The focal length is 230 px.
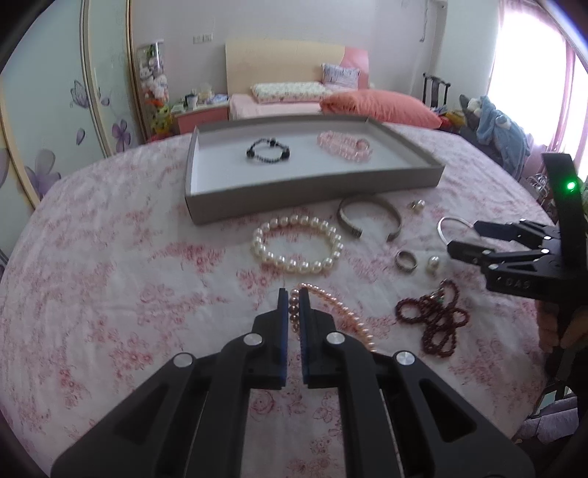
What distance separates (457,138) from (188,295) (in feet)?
2.52

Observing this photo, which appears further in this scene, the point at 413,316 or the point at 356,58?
the point at 356,58

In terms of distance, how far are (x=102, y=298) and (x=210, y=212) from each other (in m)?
0.13

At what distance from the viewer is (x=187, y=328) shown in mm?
132

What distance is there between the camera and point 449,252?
17.6 centimetres

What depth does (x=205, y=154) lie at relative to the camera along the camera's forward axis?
295 millimetres

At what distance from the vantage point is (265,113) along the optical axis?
1.35 metres

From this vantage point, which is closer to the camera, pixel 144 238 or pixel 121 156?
pixel 144 238

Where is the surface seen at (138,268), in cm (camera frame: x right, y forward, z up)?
(-13.3, 16.1, -2.5)

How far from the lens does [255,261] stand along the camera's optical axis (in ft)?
0.57

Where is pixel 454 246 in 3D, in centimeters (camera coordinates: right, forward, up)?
(14.8, 17.0, -0.6)

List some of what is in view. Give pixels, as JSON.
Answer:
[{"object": "pink pearl strand", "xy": [342, 313]}]

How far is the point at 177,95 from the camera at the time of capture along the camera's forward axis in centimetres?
156.7

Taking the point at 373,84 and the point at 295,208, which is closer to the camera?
the point at 295,208

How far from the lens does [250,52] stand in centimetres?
146.2

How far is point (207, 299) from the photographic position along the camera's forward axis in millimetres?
149

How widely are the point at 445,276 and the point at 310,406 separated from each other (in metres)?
0.16

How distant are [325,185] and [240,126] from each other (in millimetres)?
210
